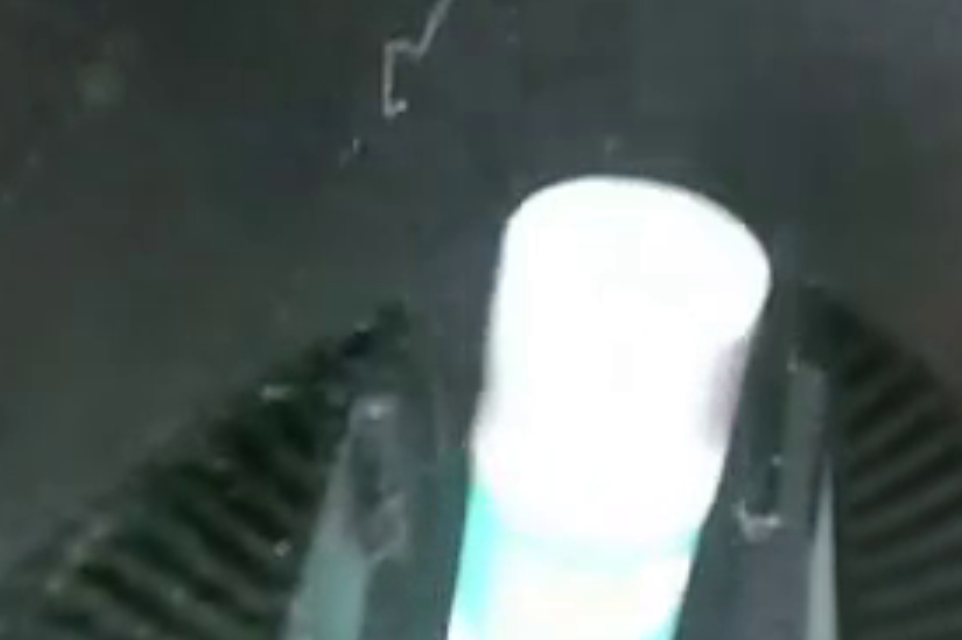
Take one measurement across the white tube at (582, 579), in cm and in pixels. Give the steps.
Physical span ~ 1.8 cm
Edges: (462, 549), (679, 604)
Apparent span = sqrt((679 - 462)**2 + (604 - 549)**2) = 224 px
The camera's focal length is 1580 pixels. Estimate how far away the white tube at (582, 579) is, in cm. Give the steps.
Distance = focal length * physical span / apparent span = 1580 * 1.8 / 224 = 12.7 cm
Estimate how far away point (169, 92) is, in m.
0.12
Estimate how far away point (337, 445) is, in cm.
11.1
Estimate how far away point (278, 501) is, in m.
0.10
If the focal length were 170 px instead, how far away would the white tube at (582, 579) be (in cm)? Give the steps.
Distance = focal length * physical span / apparent span = 170 * 1.8 / 224 = 1.4 cm
